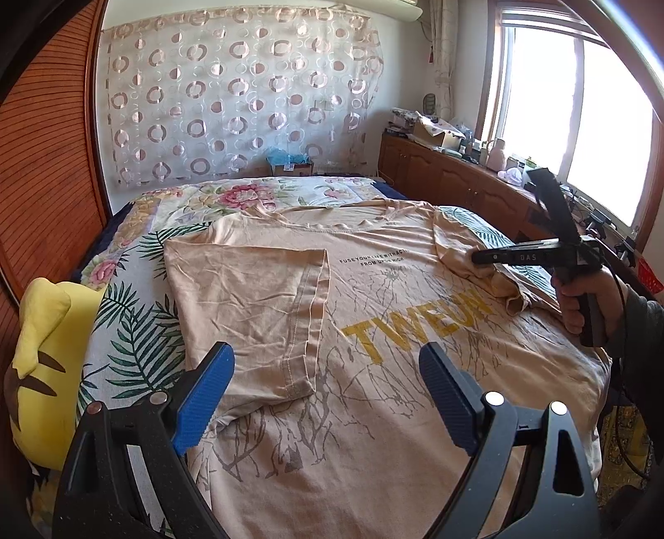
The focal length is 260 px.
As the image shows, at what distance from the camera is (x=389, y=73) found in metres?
1.56

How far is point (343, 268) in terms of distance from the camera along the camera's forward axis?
0.28 m

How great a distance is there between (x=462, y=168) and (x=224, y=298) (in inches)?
61.57

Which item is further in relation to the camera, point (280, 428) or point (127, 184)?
point (127, 184)

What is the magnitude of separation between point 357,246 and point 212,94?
1796mm

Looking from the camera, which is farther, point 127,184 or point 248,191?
point 127,184

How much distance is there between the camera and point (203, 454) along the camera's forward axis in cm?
11.0

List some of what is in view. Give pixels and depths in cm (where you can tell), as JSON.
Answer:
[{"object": "sleeve", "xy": [494, 278], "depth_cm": 27.2}, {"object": "yellow plush toy", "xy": [46, 357]}, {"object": "cluttered wooden cabinet", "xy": [448, 166], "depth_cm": 138.0}, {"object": "beige T-shirt", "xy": [374, 299], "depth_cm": 24.8}, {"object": "floral quilt", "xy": [249, 195], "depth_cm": 109.3}]

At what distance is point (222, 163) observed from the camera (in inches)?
65.80

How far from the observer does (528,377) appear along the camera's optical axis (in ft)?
0.56

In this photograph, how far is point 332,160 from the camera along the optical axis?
193.2cm

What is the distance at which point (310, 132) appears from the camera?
1747mm

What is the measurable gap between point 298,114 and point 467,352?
1.97 metres

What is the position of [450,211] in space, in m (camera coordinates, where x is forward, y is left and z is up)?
(0.473, -0.258, 0.139)

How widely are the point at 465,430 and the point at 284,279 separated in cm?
21.8

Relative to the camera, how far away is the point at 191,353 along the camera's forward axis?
0.17 meters

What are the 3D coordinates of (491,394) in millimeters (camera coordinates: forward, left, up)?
(66, -55, -38)

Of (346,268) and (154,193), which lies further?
(154,193)
